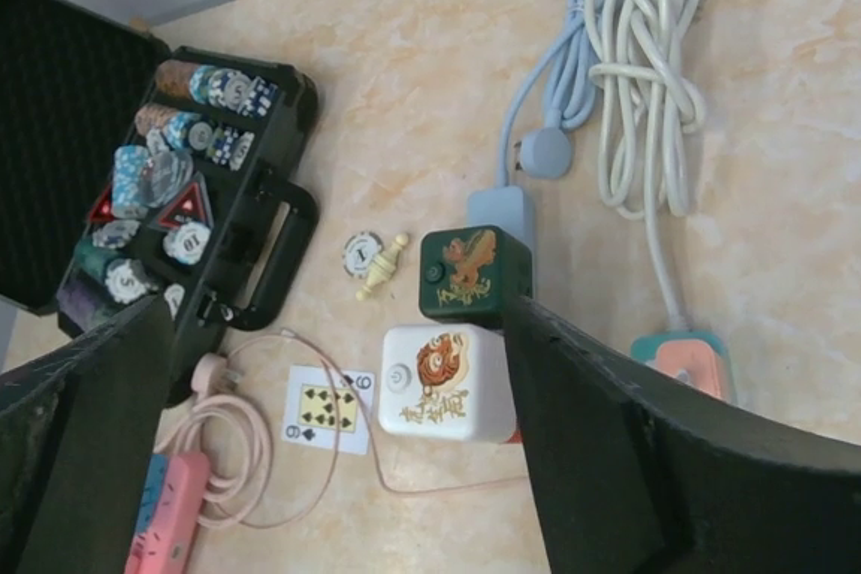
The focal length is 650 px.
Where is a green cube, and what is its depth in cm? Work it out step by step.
Location: (476, 260)
Endpoints: (420, 277), (532, 277)
Apparent size = 532 - 420 = 112 px
True size ≈ 7.3 cm
Distance from the camera = focal length * true size / apparent size = 650 * 7.3 / 112 = 42.4 cm
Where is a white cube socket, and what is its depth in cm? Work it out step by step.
Location: (446, 398)
Endpoints: (446, 438), (451, 325)
Apparent size = sqrt((451 - 446)^2 + (438 - 325)^2) = 113 px
True size ≈ 5.5 cm
Distance from the camera = focal length * true size / apparent size = 650 * 5.5 / 113 = 31.6 cm
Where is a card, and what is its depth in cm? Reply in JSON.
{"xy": [317, 413], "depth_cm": 53.3}
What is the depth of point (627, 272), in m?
0.42
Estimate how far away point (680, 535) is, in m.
0.07
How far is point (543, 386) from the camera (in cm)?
11.9
